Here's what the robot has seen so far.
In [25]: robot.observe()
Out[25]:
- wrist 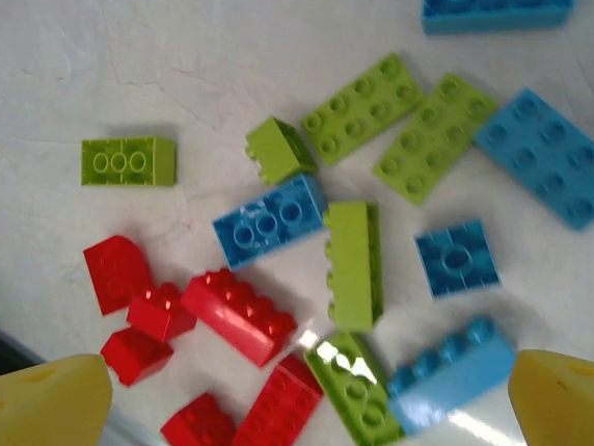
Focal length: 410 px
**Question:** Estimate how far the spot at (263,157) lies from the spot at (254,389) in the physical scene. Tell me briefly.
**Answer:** Close to 147 mm.

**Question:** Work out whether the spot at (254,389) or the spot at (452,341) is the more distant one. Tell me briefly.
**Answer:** The spot at (254,389), it's more distant.

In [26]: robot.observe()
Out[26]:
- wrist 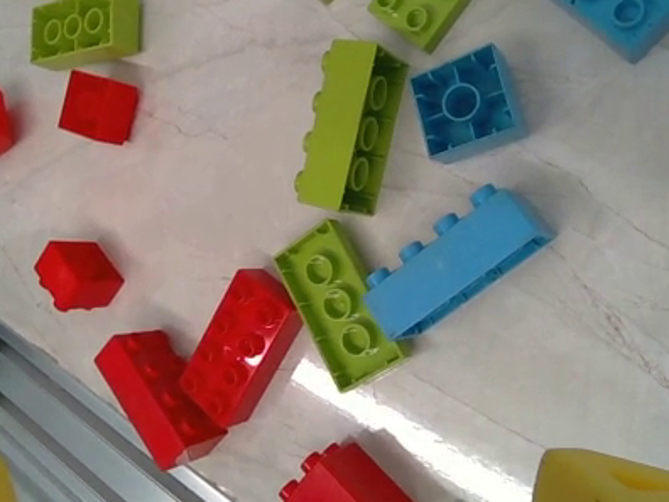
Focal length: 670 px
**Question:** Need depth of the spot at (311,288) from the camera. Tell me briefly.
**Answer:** Roughly 280 mm from the viewpoint.

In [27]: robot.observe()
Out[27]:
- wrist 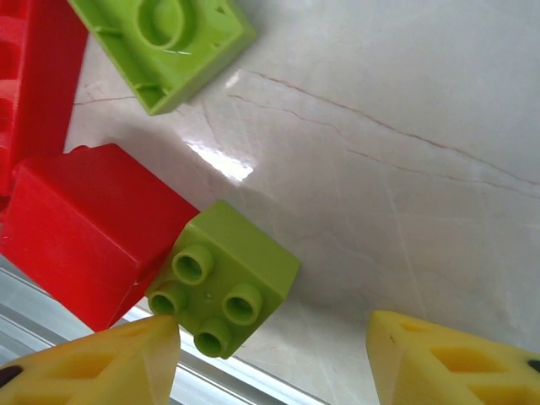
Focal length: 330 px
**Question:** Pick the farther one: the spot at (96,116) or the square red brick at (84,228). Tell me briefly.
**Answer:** I'd go with the spot at (96,116).

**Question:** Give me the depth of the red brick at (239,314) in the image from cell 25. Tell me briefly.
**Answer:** Around 227 mm.

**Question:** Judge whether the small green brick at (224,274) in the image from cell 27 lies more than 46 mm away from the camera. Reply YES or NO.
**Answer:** YES

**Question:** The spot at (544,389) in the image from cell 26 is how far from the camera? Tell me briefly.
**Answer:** 246 mm.

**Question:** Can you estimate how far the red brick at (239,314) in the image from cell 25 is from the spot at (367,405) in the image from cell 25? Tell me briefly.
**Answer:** Somewhere around 86 mm.

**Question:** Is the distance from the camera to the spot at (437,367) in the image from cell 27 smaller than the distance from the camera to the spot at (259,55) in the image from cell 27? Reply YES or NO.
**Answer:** YES

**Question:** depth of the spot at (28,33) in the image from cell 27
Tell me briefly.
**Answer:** The spot at (28,33) in the image from cell 27 sits about 81 mm away.

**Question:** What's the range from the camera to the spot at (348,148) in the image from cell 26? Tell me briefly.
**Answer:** That's 248 mm.

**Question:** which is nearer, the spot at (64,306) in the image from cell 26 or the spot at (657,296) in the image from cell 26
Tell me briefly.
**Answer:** The spot at (657,296) in the image from cell 26, it seems.

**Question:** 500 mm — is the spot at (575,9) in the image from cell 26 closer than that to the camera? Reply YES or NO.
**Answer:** YES

